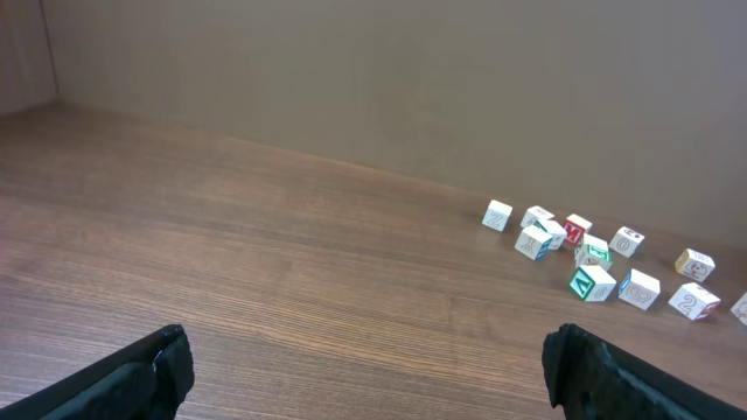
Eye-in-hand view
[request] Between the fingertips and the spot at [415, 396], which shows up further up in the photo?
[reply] the fingertips
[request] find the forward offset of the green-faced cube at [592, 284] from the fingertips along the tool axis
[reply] about 27.0 centimeters
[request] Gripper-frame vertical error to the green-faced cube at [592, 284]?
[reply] down 18.5 centimeters
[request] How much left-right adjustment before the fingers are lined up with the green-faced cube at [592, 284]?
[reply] right 24.2 centimeters
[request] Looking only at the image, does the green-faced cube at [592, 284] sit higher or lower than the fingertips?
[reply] higher
